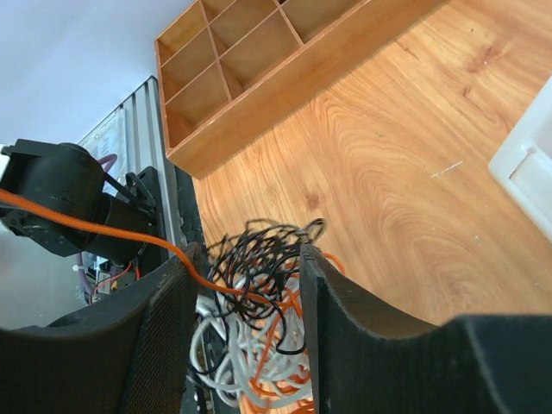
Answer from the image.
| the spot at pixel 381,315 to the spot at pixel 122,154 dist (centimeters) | 52.5 |
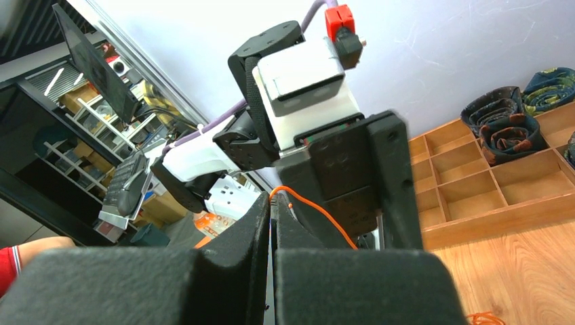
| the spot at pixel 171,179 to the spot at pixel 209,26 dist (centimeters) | 34.3 |
